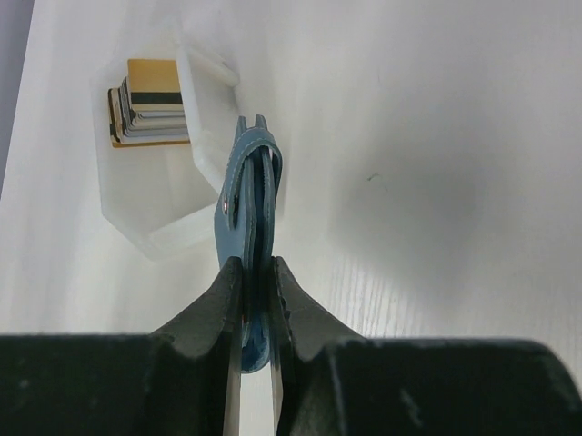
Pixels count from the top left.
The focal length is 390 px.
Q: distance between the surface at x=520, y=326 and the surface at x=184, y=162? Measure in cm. 31.2 centimeters.
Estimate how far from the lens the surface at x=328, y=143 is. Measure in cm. 31.7 centimeters.
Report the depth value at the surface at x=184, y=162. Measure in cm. 39.3 centimeters.
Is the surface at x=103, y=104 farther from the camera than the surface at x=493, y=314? Yes.
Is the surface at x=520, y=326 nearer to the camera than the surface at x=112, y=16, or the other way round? The surface at x=520, y=326.
